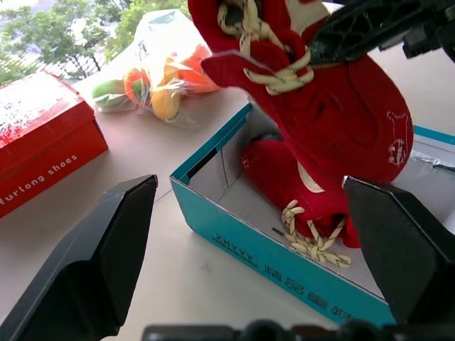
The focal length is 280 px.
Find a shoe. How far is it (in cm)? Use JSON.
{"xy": [269, 163], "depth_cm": 28.0}
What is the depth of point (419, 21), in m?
0.144
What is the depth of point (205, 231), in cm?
27.0
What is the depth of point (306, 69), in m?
0.154
